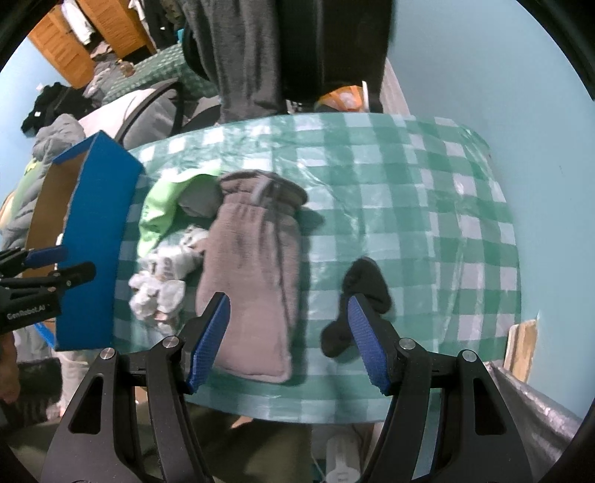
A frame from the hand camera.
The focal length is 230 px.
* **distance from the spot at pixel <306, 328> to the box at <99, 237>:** 30 cm
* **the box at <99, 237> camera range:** 24 cm
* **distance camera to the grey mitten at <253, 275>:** 21 cm
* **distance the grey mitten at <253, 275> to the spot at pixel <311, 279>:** 6 cm
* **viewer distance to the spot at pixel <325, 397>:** 20 cm
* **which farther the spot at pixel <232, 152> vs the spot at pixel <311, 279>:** the spot at pixel <232, 152>
